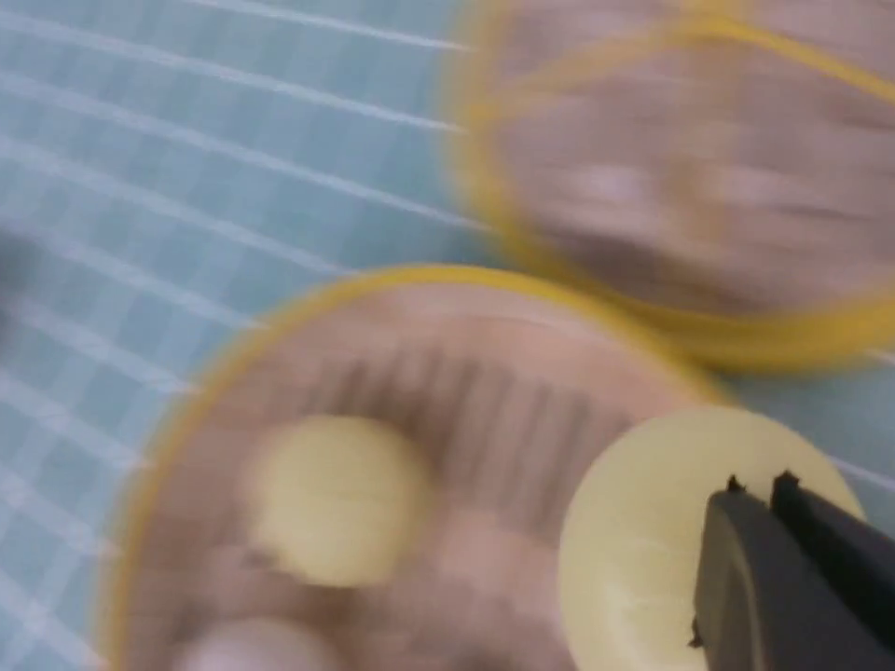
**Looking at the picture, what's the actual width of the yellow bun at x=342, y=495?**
roughly 2.2 in

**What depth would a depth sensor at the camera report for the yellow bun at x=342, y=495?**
roughly 10.3 in

